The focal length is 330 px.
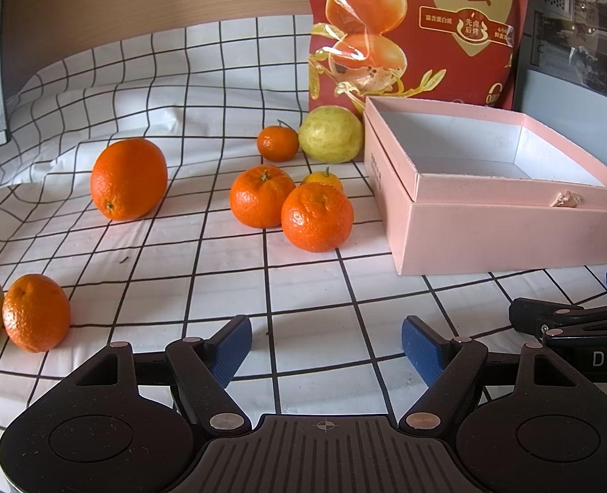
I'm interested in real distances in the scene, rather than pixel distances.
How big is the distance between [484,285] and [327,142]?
19.7cm

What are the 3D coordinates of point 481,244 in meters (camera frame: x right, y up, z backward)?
(0.105, 0.001, -0.177)

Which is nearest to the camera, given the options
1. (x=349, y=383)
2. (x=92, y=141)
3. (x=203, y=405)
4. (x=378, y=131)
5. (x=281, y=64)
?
(x=203, y=405)

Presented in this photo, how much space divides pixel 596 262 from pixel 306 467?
0.273m

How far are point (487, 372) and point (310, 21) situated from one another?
0.430m

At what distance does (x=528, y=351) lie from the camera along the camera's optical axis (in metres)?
0.079

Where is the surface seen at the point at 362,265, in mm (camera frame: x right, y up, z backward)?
(38, -12, -210)

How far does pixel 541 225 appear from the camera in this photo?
167 mm

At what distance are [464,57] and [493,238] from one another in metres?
0.237

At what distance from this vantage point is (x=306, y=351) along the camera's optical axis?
0.524 feet

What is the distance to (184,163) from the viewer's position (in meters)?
0.363

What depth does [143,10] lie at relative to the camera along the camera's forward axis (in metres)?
0.321

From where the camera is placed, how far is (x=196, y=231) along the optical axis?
249 mm

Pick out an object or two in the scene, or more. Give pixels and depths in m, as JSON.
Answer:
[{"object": "checked cloth", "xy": [217, 262], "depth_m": 0.218}, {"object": "pink box", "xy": [501, 217], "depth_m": 0.164}, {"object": "oranges", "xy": [128, 179], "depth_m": 0.231}]

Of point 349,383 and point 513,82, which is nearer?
point 349,383

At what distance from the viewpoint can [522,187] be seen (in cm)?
15.6

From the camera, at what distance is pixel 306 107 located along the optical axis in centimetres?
40.4

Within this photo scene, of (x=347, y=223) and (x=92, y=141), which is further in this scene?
(x=92, y=141)
